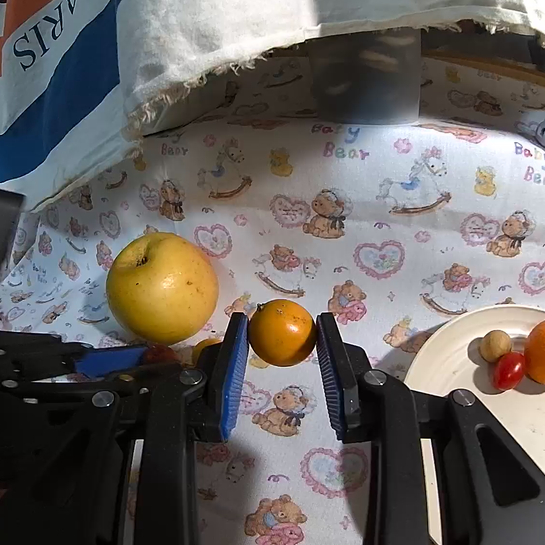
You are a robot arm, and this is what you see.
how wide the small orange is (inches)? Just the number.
1.1
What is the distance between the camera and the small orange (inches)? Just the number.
4.3
